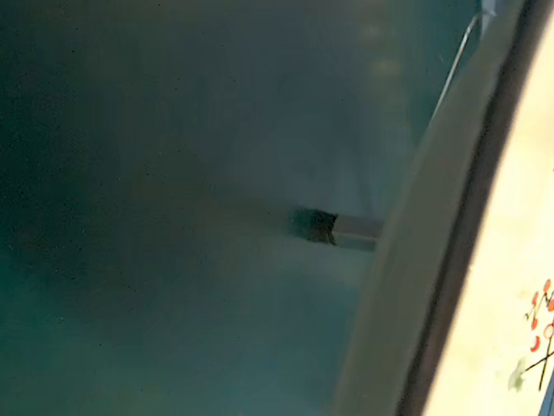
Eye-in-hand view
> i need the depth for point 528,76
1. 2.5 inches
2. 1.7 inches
1.
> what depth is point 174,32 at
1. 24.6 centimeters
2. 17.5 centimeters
2.
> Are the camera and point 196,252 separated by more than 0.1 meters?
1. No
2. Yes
2.
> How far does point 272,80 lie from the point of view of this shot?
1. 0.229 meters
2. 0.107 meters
1.
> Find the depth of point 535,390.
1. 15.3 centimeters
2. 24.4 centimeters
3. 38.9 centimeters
1.
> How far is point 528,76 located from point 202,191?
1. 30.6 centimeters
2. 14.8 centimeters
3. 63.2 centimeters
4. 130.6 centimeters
2.
